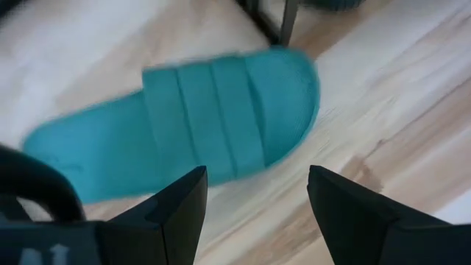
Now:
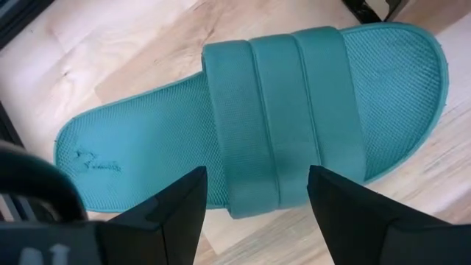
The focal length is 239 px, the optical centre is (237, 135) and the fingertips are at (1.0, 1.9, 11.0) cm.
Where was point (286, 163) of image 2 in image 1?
[206, 158]
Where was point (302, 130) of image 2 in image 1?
[216, 134]
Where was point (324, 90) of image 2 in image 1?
[231, 103]
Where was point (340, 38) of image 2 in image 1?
[243, 63]
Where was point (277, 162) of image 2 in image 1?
[199, 158]
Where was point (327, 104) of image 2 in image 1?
[233, 113]
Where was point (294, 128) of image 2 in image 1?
[210, 133]
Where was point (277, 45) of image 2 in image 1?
[197, 70]
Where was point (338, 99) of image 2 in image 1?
[241, 110]
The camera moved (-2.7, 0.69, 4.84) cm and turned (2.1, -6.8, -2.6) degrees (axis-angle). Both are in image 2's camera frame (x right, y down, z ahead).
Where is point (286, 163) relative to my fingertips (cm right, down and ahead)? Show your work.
In image 1: (206, 158)
Lens distortion: small
Without the rotation = (206, 158) rotated by (-2.1, 6.8, 2.6) degrees = (233, 166)
Disparity in x = 233 - 286 = -53 px
Pixels from centre = 233 - 237 = -4 px
Depth = (focal length · move right - pixels from centre · move ahead) / disparity = (239 · (-2.7) - (-4) · 4.84) / (-53) = (-645.3 - (-19.36)) / (-53) = -625.94 / (-53) = 11.8 cm
Right of the camera = (x - centre x) · depth / focal length = (286 - 237) · 11.8 / 239 = 2.4 cm
Down from the camera = (y - centre y) · depth / focal length = (163 - 135) · 11.8 / 239 = 1.4 cm
Offset = (right, down, depth) - fingertips = (2.4, 1.4, 11.8) - (1.0, 1.9, 11.0) = (1.4, -0.5, 0.8) cm
Between the fingers? maybe
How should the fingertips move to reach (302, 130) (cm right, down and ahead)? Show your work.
In image 1: (216, 134)
Lens distortion: small
Without the rotation = (216, 134) rotated by (-2.1, 6.8, 2.6) degrees = (244, 142)
Disparity in x = 244 - 302 = -58 px
Pixels from centre = 244 - 237 = 7 px
Depth = (focal length · move right - pixels from centre · move ahead) / disparity = (239 · (-2.7) - 7 · 4.84) / (-58) = (-645.3 - 33.88) / (-58) = -679.18 / (-58) = 11.7 cm
Right of the camera = (x - centre x) · depth / focal length = (302 - 237) · 11.7 / 239 = 3.2 cm
Down from the camera = (y - centre y) · depth / focal length = (130 - 135) · 11.7 / 239 = -0.2 cm
Offset = (right, down, depth) - fingertips = (3.2, -0.2, 11.7) - (1.0, 1.9, 11.0) = (2.2, -2.1, 0.7) cm
Between the fingers? maybe
